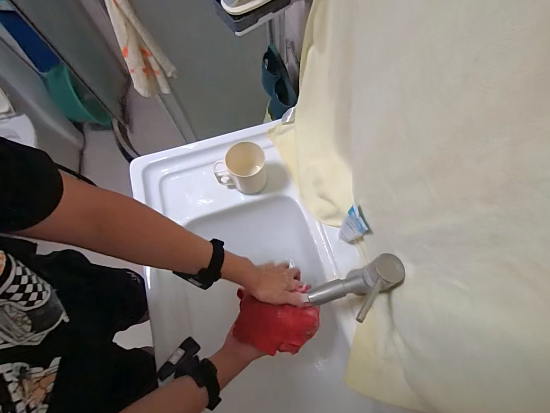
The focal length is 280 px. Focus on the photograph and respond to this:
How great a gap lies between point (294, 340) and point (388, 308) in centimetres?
17.1

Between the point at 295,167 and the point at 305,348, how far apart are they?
39.6cm

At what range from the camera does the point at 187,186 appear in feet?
2.195

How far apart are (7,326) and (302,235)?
51.1 cm

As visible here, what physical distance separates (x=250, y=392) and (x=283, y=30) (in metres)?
0.847

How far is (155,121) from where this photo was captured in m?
1.799

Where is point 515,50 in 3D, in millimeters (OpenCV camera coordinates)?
(131, -85, 154)

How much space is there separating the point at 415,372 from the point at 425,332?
0.216 feet

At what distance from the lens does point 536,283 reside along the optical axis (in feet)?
0.625

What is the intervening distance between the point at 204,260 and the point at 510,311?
34.9 centimetres

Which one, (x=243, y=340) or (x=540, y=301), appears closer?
(x=540, y=301)

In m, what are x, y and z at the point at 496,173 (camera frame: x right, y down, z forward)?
(0.149, -0.022, 0.189)

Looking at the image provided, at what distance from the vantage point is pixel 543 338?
0.629 feet

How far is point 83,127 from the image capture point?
1.524 metres

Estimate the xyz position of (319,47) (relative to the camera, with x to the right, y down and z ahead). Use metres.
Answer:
(0.081, -0.288, 0.510)

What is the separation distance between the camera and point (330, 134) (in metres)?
0.574

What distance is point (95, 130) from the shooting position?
154.8cm

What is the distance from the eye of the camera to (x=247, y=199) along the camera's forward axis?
65.4 centimetres

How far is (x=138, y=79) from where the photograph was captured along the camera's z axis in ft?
2.497

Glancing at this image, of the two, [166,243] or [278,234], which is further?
[278,234]

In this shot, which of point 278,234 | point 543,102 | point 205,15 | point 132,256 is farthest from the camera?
point 205,15

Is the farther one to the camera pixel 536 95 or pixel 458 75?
pixel 458 75

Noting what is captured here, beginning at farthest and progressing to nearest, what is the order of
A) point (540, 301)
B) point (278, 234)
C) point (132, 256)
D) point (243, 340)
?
point (278, 234) > point (243, 340) > point (132, 256) > point (540, 301)
